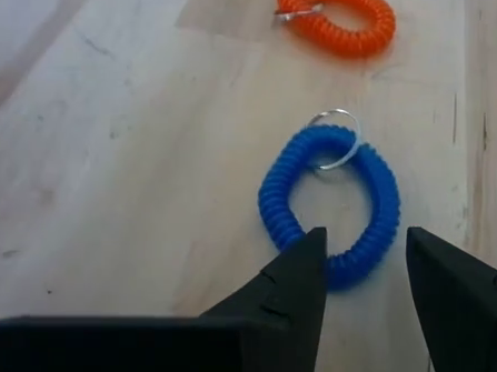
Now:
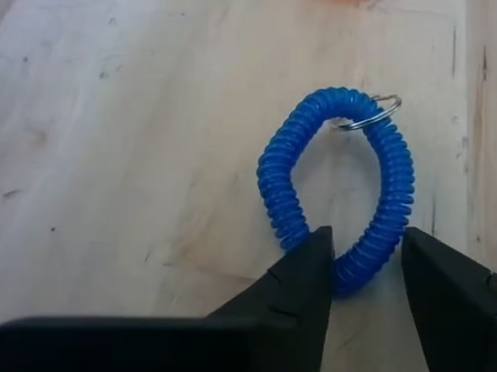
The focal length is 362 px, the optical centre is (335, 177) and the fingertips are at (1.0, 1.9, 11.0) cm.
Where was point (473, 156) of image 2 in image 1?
[473, 224]
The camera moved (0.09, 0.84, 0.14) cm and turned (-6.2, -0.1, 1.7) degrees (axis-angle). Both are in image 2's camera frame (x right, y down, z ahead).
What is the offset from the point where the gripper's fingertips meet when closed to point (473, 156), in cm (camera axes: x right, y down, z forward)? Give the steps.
In image 1: (473, 224)
Lens distortion: small
With the camera's turn undone = (473, 224) rotated by (6.2, 0.1, -1.7) degrees = (473, 181)
Parallax in y = 181 - 156 = 25 px
Pixels from centre = 181 - 177 = 4 px
Depth = (focal length * move down - pixels from centre * move ahead) / parallax = (362 * 0.84 - 4 * 0.14) / 25 = (304.08 - 0.56) / 25 = 303.52 / 25 = 12.1 cm
Right of the camera = (x - centre x) * depth / focal length = (473 - 335) * 12.1 / 362 = 4.6 cm
Down from the camera = (y - centre y) * depth / focal length = (156 - 177) * 12.1 / 362 = -0.7 cm
Offset = (right, down, depth) - fingertips = (4.6, -0.7, 12.1) - (1.0, 1.9, 11.0) = (3.6, -2.6, 1.1) cm
Between the fingers? no
